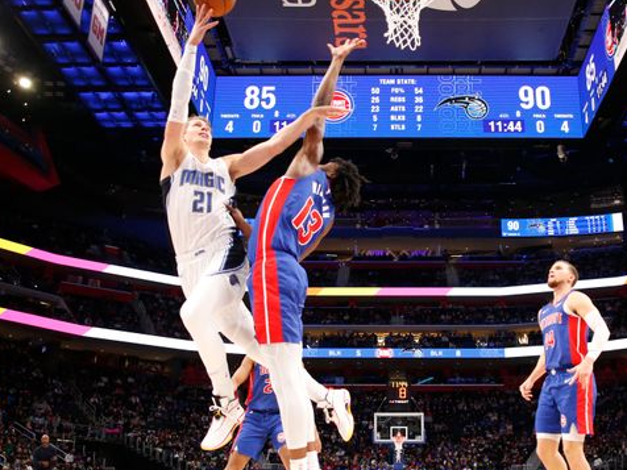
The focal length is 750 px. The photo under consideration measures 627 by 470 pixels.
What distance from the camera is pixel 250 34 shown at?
62.9ft

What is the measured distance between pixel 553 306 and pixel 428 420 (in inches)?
1022

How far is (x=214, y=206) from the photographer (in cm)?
455

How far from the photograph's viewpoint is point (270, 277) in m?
3.84

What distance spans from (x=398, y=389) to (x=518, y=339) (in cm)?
555

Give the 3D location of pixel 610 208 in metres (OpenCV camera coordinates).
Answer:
(12.90, -1.14, 31.52)

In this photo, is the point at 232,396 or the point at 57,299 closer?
the point at 232,396

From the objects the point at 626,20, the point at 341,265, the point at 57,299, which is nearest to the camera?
the point at 626,20

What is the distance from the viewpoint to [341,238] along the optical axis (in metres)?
34.0

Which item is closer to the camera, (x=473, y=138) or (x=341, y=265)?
(x=473, y=138)

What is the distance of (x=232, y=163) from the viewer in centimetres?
482

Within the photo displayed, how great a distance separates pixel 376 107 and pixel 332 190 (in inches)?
550

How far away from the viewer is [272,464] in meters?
27.5

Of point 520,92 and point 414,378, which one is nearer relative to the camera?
point 520,92

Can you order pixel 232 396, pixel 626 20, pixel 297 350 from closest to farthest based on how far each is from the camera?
1. pixel 297 350
2. pixel 232 396
3. pixel 626 20

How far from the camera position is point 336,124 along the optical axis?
1797cm

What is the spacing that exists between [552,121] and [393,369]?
17234 millimetres

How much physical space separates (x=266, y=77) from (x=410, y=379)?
59.8 feet

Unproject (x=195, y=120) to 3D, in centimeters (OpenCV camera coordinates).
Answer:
(-75, -73, 488)

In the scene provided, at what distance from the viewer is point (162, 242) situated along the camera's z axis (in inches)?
1386

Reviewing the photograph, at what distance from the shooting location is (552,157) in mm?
28726

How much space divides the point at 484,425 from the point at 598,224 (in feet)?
31.9

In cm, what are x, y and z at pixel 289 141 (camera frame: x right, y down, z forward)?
(-13, -53, 427)
